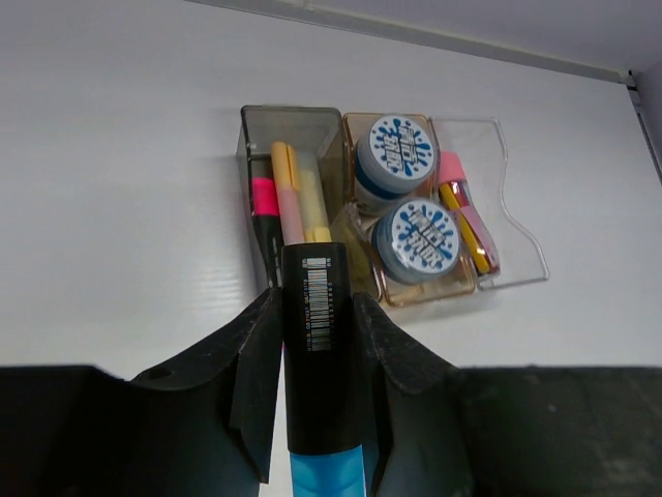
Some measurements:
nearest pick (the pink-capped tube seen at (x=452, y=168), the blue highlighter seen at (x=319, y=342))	the blue highlighter
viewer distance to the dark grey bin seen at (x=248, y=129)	316 mm
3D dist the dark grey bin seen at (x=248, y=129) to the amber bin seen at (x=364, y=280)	147 mm
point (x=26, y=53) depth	324 mm
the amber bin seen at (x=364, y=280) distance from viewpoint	307 mm
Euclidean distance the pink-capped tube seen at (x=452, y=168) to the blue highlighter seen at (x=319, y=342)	286 mm
